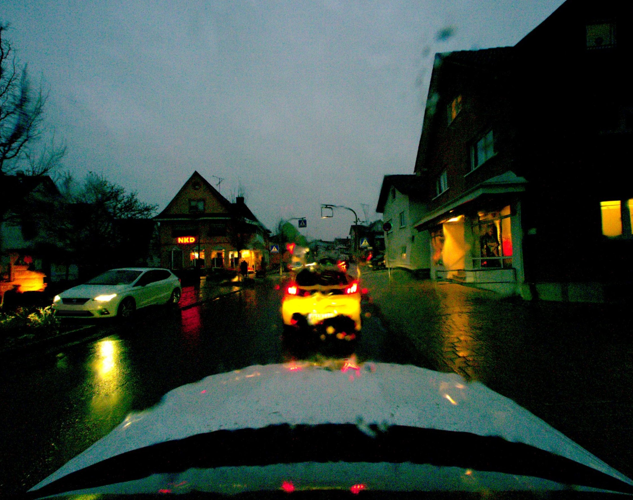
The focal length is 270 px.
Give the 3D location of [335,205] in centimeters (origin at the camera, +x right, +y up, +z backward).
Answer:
(157, 361, -2248)

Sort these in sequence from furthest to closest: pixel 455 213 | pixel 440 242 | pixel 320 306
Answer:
1. pixel 440 242
2. pixel 455 213
3. pixel 320 306

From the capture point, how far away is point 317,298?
543cm

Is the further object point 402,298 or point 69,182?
point 402,298

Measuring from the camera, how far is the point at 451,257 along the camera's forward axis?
1358 cm

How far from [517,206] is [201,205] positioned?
3431 cm

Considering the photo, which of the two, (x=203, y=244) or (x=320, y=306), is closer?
(x=320, y=306)

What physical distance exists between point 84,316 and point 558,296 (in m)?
13.4

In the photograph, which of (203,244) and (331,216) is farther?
(203,244)

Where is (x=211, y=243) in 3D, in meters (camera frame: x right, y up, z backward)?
(-13.23, 0.73, -35.01)

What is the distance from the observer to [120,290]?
7.92 metres

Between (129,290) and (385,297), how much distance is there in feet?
27.6

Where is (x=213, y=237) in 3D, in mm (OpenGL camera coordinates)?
(-12942, 1519, -35029)

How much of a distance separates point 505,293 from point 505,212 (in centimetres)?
264

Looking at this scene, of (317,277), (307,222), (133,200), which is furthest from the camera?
(307,222)

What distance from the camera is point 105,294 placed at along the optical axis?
758 centimetres

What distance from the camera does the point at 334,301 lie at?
5.42 meters

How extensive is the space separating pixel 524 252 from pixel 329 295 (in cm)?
673

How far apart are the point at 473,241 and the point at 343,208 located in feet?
40.0

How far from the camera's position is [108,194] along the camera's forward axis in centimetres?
1543

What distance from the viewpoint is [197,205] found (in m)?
35.1

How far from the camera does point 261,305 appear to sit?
368 inches

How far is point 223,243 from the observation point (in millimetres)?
35083
